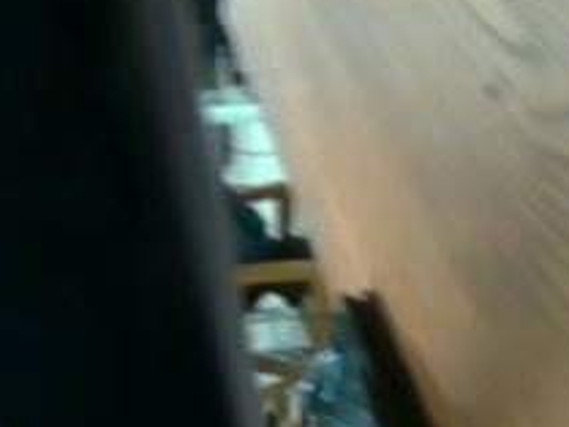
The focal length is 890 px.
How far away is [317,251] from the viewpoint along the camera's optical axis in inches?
23.80

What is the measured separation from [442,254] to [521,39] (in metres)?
0.118

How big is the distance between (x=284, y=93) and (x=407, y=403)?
28.1 centimetres

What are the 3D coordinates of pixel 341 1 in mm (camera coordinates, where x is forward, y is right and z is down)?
(518, 34, -125)

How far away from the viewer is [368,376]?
0.450 m

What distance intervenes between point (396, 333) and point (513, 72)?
7.23 inches

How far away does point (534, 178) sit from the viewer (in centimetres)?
33.3

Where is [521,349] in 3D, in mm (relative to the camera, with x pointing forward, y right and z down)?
(352, 95, 54)

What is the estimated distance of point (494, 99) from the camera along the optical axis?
35.7 centimetres

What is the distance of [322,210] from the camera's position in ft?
1.916

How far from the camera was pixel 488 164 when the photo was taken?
36.4 centimetres

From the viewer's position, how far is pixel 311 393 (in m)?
0.491

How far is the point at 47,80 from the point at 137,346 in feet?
0.047

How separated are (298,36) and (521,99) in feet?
0.962

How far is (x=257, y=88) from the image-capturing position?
28.33 inches

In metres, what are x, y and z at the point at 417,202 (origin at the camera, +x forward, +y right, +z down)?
(0.437, 0.066, -0.005)

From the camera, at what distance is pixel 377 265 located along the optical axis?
0.497 metres
